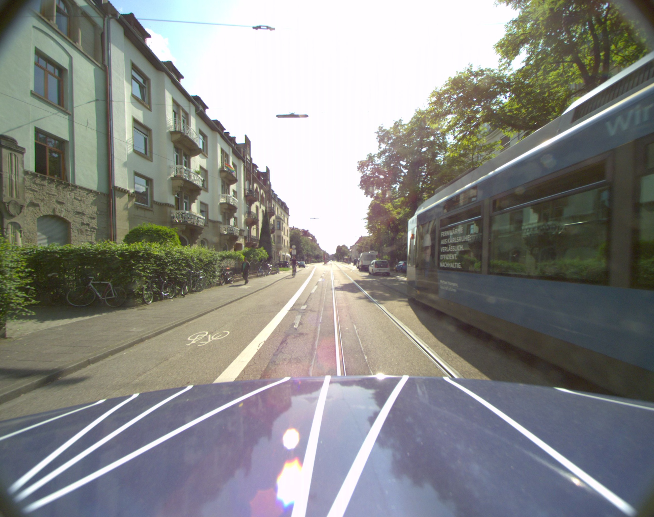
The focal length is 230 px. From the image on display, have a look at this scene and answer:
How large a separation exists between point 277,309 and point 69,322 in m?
5.53

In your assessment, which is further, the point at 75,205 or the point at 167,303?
the point at 75,205

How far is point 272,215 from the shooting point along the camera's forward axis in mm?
47644

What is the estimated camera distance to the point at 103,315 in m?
6.95

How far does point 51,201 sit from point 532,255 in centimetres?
1824

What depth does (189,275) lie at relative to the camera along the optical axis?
35.0 ft

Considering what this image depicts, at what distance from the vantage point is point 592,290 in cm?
247

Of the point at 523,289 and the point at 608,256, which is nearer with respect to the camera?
the point at 608,256

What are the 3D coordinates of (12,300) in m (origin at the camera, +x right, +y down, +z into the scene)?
(-6.12, 0.76, 4.46)

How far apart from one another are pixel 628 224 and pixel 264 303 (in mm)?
9277

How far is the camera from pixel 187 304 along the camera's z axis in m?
8.66

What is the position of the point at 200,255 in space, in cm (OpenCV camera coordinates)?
(-609, -26, 1100)

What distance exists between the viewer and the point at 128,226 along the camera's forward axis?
46.9 feet

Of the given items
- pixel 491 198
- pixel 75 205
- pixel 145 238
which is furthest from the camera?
pixel 75 205

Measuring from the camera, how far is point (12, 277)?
4.49 meters

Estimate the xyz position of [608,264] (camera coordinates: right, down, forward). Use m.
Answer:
(2.70, 0.04, 2.21)

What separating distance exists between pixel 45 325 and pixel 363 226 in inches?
1787

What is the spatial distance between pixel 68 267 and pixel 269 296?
267 inches

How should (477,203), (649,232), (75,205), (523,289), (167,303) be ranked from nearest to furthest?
(649,232)
(523,289)
(477,203)
(167,303)
(75,205)

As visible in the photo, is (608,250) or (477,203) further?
(477,203)

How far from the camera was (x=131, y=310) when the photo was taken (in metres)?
7.48

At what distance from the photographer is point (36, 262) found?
7.36m

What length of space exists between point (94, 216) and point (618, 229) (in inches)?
744
